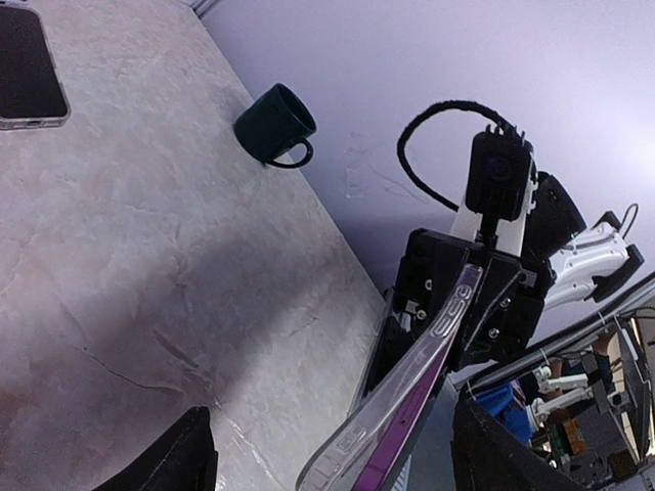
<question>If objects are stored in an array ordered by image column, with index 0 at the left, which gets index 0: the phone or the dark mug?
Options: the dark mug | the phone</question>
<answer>the phone</answer>
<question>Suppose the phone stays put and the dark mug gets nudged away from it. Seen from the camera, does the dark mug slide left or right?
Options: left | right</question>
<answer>right</answer>
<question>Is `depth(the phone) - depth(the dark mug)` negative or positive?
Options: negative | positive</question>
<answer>negative</answer>
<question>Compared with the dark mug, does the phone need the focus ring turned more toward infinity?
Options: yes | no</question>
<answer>no</answer>
